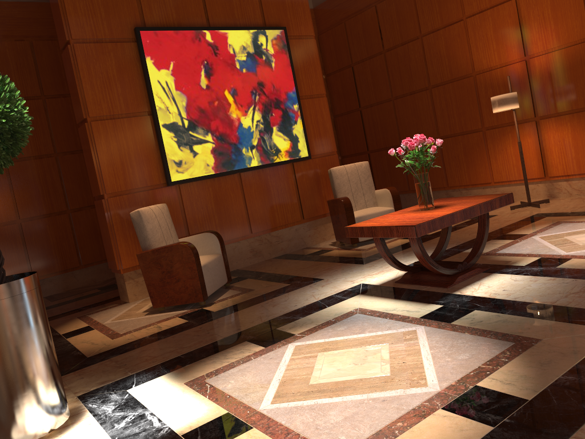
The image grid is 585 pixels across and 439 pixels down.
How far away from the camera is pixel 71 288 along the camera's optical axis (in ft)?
23.1

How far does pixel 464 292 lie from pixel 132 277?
3439mm

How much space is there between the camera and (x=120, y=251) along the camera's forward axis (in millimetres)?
5267

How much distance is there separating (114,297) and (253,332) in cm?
293

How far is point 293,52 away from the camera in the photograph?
6.68 m

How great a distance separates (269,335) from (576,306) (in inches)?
72.5

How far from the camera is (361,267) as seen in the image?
4.83 m

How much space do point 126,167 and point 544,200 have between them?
5.05 meters

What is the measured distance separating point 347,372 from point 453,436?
2.57 feet

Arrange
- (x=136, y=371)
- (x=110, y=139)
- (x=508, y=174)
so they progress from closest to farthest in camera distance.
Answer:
(x=136, y=371) < (x=110, y=139) < (x=508, y=174)

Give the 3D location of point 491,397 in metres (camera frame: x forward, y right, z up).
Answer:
(2.04, 0.80, -0.80)

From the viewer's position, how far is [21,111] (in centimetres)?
264

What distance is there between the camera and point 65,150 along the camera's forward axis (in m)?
7.07

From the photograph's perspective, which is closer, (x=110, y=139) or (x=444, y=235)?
(x=444, y=235)

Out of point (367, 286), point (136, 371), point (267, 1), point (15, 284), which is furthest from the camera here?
point (267, 1)

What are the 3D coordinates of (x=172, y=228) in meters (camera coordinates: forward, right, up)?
(5.11, -1.21, -0.29)

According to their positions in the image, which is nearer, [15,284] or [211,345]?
[15,284]

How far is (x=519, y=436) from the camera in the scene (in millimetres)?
1752

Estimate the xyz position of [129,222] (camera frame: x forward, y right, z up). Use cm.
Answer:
(534, -171, -24)

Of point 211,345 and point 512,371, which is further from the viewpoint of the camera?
point 211,345

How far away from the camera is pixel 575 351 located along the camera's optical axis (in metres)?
2.29

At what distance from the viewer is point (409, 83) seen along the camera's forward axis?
8202 mm

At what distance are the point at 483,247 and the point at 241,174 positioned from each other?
3103 mm
